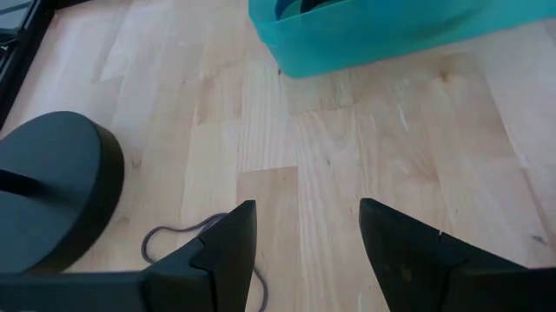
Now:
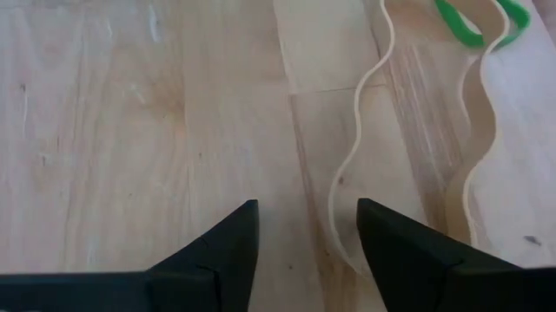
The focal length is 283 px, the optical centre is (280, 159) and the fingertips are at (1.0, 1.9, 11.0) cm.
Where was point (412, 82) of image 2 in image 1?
out of view
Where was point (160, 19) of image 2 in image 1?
[406, 114]
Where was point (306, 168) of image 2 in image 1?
[548, 226]
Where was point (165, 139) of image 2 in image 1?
[428, 199]
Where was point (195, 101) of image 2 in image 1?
[444, 172]
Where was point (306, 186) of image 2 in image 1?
[549, 238]
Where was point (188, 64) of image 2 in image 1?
[434, 146]
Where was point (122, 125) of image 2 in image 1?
[396, 188]
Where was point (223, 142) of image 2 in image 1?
[473, 202]
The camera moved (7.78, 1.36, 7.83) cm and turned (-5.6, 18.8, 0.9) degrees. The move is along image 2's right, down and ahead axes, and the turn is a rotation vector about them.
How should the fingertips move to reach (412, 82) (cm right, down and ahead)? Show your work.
Match in image 1: out of view, so can't triangulate
Depth by eye ~ 13.0 cm
Right of the camera = (x - centre x) * depth / focal length = (412 - 280) * 13.0 / 283 = 6.1 cm
Down from the camera = (y - centre y) * depth / focal length = (82 - 159) * 13.0 / 283 = -3.5 cm
Offset = (right, down, depth) - fingertips = (6.1, -3.5, 13.0) - (1.0, 1.9, 11.0) = (5.1, -5.4, 2.0) cm
Between the fingers? no
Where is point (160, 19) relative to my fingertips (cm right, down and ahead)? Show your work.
Match in image 1: (406, 114)
Lens distortion: small
With the camera's turn undone = (406, 114) rotated by (5.6, -18.8, -0.9) degrees = (306, 89)
Shift in x = 306 - 160 = 146 px
Pixels from centre = 306 - 280 = 26 px
Depth = (focal length * move right - pixels from centre * move ahead) / shift = (283 * 7.78 - 26 * 7.83) / 146 = (2201.74 - 203.58) / 146 = 1998.16 / 146 = 13.7 cm
Right of the camera ~ -5.9 cm
Down from the camera ~ -6.9 cm
Offset = (right, down, depth) - fingertips = (-5.9, -6.9, 13.7) - (1.0, 1.9, 11.0) = (-6.9, -8.8, 2.7) cm
Between the fingers? no
